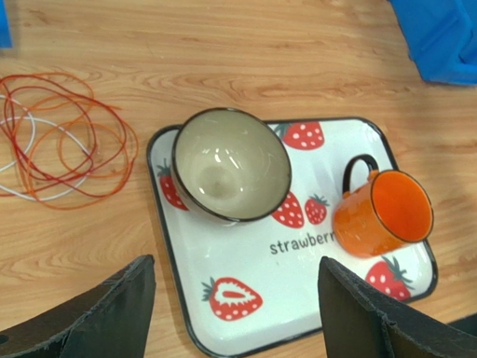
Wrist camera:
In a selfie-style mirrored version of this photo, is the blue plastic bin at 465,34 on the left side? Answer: Yes
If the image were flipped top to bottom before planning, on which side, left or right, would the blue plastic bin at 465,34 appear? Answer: Right
